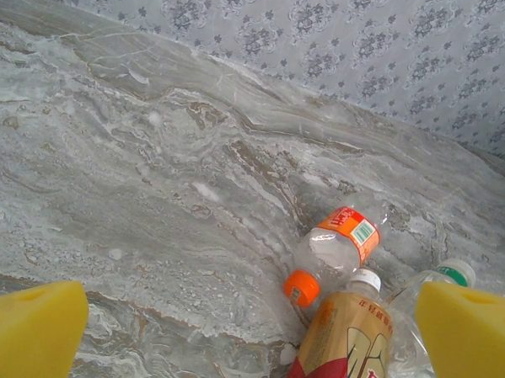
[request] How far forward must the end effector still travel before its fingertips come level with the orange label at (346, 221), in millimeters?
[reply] 221
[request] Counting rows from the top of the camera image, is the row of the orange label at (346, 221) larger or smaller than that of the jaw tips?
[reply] smaller
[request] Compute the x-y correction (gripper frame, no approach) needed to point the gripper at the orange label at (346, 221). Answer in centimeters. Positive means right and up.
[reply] (+10.0, -11.8)
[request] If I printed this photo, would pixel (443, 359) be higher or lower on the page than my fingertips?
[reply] lower
